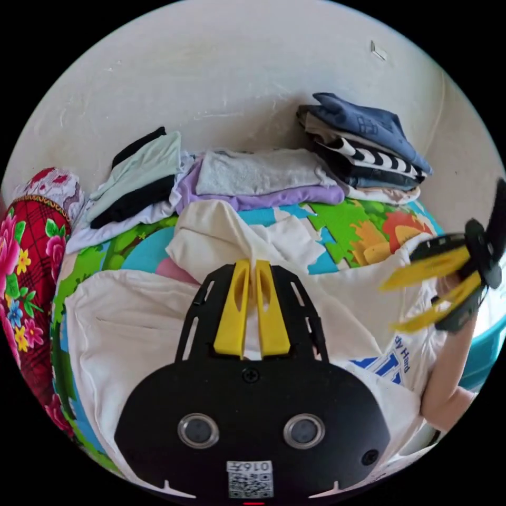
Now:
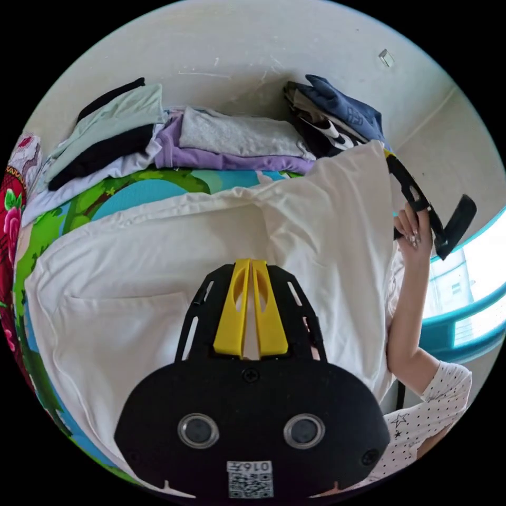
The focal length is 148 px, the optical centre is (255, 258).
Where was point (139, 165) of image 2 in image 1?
[164, 213]
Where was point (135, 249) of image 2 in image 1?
[156, 288]
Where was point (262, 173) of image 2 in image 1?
[280, 208]
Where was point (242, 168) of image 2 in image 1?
[257, 207]
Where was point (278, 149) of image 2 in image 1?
[293, 182]
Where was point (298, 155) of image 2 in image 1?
[314, 183]
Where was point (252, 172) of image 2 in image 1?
[269, 209]
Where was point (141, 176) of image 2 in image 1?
[167, 223]
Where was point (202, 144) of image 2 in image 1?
[216, 189]
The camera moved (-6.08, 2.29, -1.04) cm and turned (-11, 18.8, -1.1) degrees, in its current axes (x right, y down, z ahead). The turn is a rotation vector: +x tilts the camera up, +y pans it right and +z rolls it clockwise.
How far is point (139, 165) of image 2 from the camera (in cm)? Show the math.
In image 1: (164, 213)
Lens distortion: too large to triangulate
Depth ~ 19.2 cm
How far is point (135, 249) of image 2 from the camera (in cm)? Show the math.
In image 1: (156, 288)
Lens distortion: too large to triangulate
Depth ~ 15.8 cm
